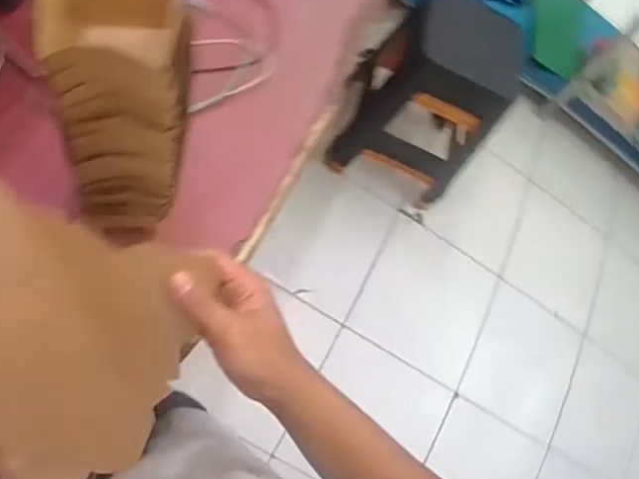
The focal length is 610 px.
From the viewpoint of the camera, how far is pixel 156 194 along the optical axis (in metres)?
0.608

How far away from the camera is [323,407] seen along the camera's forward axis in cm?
45.0

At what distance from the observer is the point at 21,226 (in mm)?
386

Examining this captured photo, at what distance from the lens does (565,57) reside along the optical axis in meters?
1.953

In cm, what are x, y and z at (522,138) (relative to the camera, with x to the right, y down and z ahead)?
(66.8, -30.7, 188.2)

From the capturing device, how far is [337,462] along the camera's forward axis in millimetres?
449

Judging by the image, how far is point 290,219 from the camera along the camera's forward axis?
163.6 centimetres

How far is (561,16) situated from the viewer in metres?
1.959

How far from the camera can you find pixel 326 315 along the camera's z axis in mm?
1625

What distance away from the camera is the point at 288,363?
1.457 ft
